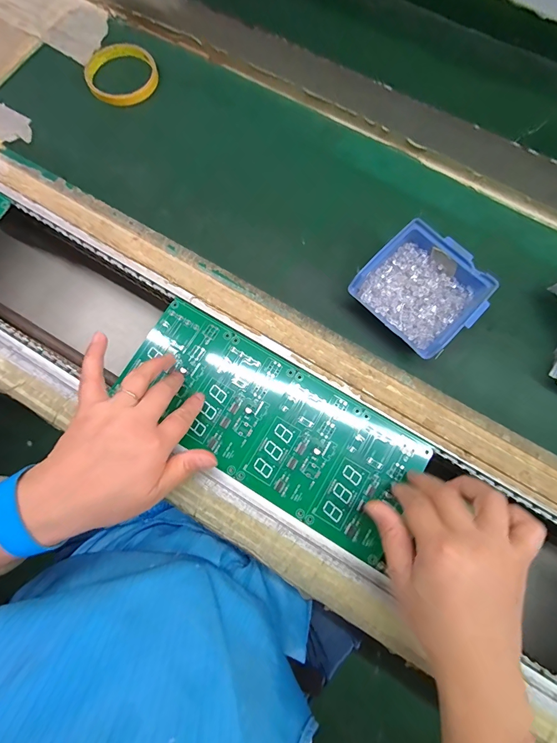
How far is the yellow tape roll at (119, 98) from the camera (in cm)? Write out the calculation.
Endpoints: (83, 76), (159, 76)
Physical span ≈ 9.1 cm
Apparent span = 159 - 83 = 76 px
Focal length ≈ 350 px
Distance from the camera = focal length × physical span / apparent span = 350 × 9.1 / 76 = 41.9 cm
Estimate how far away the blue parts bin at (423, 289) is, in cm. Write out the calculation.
Endpoints: (382, 247), (471, 327)
Physical span ≈ 11.5 cm
Apparent span = √((471 - 382)² + (327 - 247)²) = 120 px
Distance from the camera = focal length × physical span / apparent span = 350 × 11.5 / 120 = 33.5 cm
